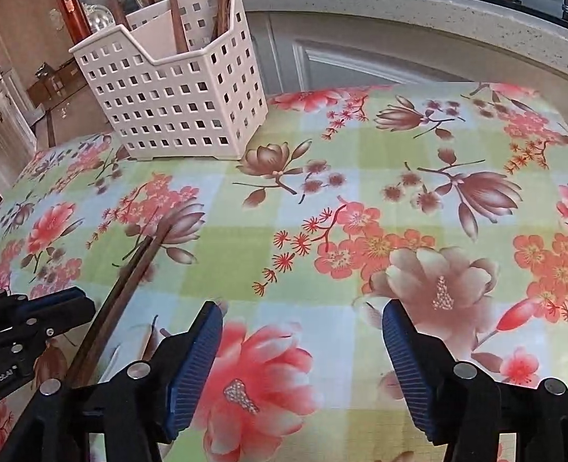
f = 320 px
- Under 33 centimetres from the camera, point 336,234?
- Yes.
- What's the z-distance of point 422,128 from the camera? (Unit: centimetres) Reply in plain English.
- Point 422,128 sits about 25.7 centimetres away.
- Point 384,353 vs point 406,187: is the first one nearer the camera?
- Yes.
- Less than 30 centimetres from the camera: is that where point 71,364 is?
- Yes.
- Please estimate how far point 406,187 lies from point 71,364. (Unit: centimetres) Reply in plain English.
- Estimated: 27.6 centimetres.
- Camera distance of point 147,165? (Unit: centimetres) Reply in plain English.
- 30.9 centimetres.
- Give me the depth of point 198,27. (Unit: centimetres) Reply in plain English.
- Approximately 24.9 centimetres.
